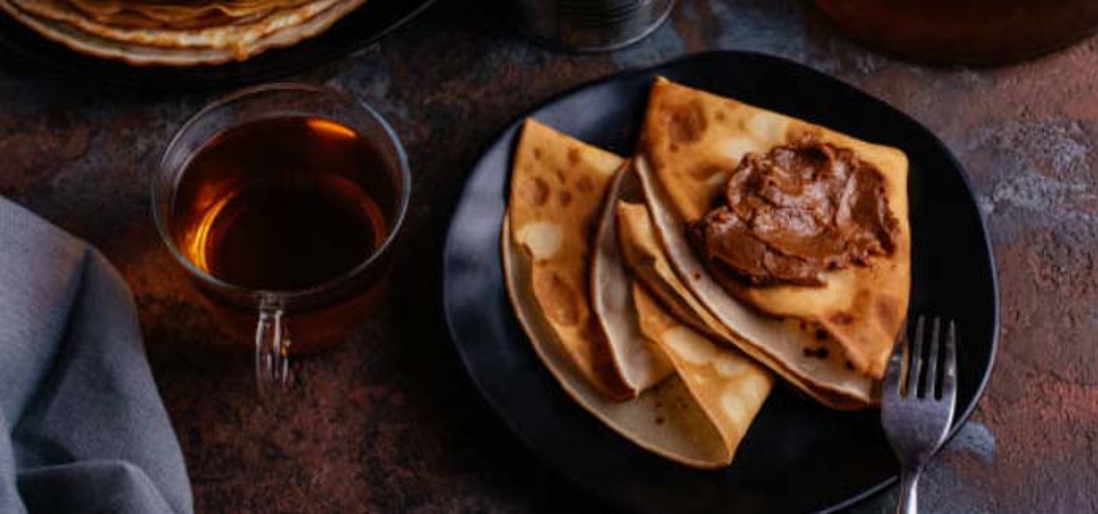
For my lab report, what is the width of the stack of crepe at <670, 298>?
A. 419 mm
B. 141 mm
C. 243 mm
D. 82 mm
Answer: B
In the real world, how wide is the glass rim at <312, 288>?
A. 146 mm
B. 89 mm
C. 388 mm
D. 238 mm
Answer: B
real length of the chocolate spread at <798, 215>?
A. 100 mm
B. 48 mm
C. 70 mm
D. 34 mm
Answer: C
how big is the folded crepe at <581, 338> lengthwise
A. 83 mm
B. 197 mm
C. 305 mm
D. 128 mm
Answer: D
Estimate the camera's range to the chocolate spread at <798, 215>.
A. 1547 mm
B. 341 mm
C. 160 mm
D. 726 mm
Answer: D
